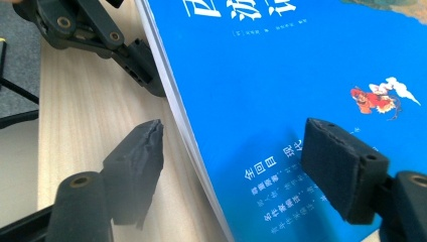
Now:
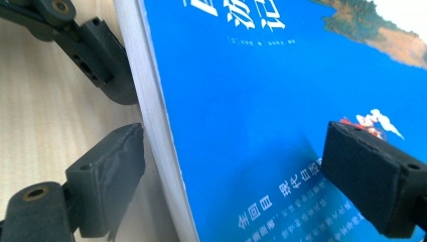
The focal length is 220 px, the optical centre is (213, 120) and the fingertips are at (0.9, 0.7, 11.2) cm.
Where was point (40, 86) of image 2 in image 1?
[96, 79]
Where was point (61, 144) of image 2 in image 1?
[115, 124]
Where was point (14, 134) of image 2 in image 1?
[82, 118]
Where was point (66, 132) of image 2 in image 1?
[118, 114]
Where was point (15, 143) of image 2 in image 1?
[84, 124]
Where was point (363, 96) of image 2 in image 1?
[380, 66]
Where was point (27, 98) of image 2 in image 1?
[88, 90]
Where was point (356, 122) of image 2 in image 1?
[368, 91]
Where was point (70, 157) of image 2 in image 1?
[122, 133]
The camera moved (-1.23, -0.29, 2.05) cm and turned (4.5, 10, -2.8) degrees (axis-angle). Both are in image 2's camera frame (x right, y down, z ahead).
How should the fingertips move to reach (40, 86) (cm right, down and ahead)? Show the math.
Same point in image 1: (96, 79)
Lens distortion: small
Without the rotation = (96, 79) rotated by (-4.5, -10, 2.8) degrees = (45, 86)
Disparity in x = 45 - 40 = 5 px, too small to triangulate
Estimated depth ≈ 13.2 cm
Right of the camera = (x - centre x) · depth / focal length = (40 - 213) · 13.2 / 220 = -10.4 cm
Down from the camera = (y - centre y) · depth / focal length = (86 - 120) · 13.2 / 220 = -2.0 cm
From the fingertips = (right, down, depth) - fingertips = (-10.4, -2.0, 13.2) - (0.9, 0.7, 11.2) = (-11.3, -2.7, 2.0) cm
Would closing now pinch that exact spot? no
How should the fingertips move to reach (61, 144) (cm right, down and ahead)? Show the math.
Same point in image 1: (115, 124)
Lens distortion: small
Without the rotation = (115, 124) rotated by (-4.5, -10, 2.8) degrees = (63, 136)
Disparity in y = 136 - 144 = -8 px, too small to triangulate
Estimated depth ≈ 11.6 cm
Right of the camera = (x - centre x) · depth / focal length = (61 - 213) · 11.6 / 220 = -8.0 cm
Down from the camera = (y - centre y) · depth / focal length = (144 - 120) · 11.6 / 220 = 1.3 cm
From the fingertips = (right, down, depth) - fingertips = (-8.0, 1.3, 11.6) - (0.9, 0.7, 11.2) = (-8.9, 0.6, 0.4) cm
Would closing now pinch that exact spot? no
